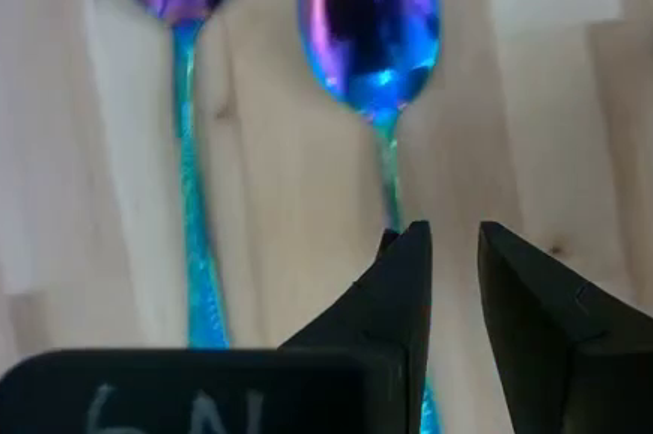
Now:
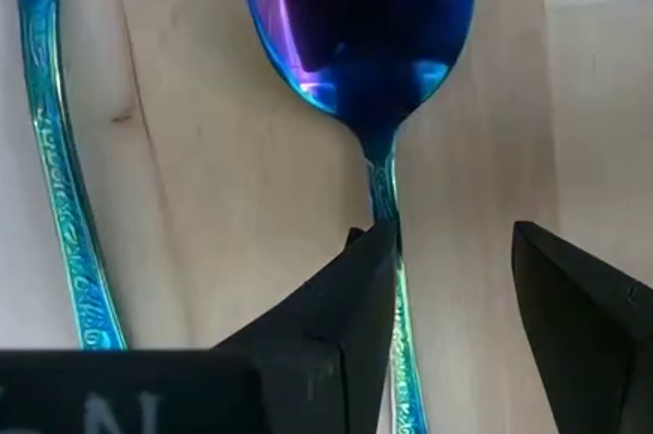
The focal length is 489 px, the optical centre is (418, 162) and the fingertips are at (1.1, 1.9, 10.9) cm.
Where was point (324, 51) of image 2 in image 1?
[347, 64]
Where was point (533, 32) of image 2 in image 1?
[488, 52]
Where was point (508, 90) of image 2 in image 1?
[474, 96]
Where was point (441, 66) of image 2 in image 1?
[423, 70]
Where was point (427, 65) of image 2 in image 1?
[414, 71]
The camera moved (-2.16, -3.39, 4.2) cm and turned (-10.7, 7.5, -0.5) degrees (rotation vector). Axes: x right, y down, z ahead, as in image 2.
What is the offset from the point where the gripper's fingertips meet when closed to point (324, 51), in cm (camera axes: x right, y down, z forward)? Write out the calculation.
In image 1: (347, 64)
Lens distortion: small
Corrected for the turn = (347, 64) rotated by (10.7, -7.5, 0.5) degrees = (275, -42)
Shift in y = -42 - 51 = -93 px
Pixels from centre = -42 - 162 = -204 px
Depth = (focal length × move down - pixels from centre × move ahead) / shift = (489 × (-3.39) - (-204) × 4.2) / (-93) = (-1657.71 - (-856.8)) / (-93) = -800.91 / (-93) = 8.6 cm
Right of the camera = (x - centre x) × depth / focal length = (324 - 418) × 8.6 / 489 = -1.7 cm
Down from the camera = (y - centre y) × depth / focal length = (51 - 162) × 8.6 / 489 = -2.0 cm
From the fingertips = (right, down, depth) - fingertips = (-1.7, -2.0, 8.6) - (1.1, 1.9, 10.9) = (-2.8, -3.9, -2.3) cm
Between the fingers? no
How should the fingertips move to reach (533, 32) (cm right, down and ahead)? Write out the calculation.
In image 1: (488, 52)
Lens distortion: small
Corrected for the turn = (488, 52) rotated by (10.7, -7.5, 0.5) degrees = (427, -47)
Shift in x = 427 - 533 = -106 px
Pixels from centre = 427 - 418 = 9 px
Depth = (focal length × move right - pixels from centre × move ahead) / shift = (489 × (-2.16) - 9 × 4.2) / (-106) = (-1056.24 - 37.8) / (-106) = -1094.04 / (-106) = 10.3 cm
Right of the camera = (x - centre x) × depth / focal length = (533 - 418) × 10.3 / 489 = 2.4 cm
Down from the camera = (y - centre y) × depth / focal length = (32 - 162) × 10.3 / 489 = -2.7 cm
From the fingertips = (right, down, depth) - fingertips = (2.4, -2.7, 10.3) - (1.1, 1.9, 10.9) = (1.3, -4.6, -0.6) cm
Between the fingers? no
